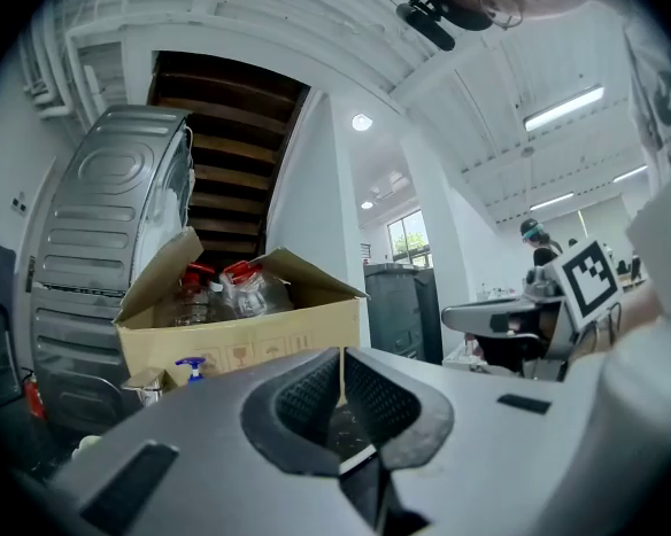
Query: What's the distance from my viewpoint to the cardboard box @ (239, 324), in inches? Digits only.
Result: 11.3
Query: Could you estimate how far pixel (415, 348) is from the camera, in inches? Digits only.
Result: 41.3
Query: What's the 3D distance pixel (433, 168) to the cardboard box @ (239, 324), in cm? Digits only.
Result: 161.8
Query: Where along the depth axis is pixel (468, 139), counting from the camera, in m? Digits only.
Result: 1.560
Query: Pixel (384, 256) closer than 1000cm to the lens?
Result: yes
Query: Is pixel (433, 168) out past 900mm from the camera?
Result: yes
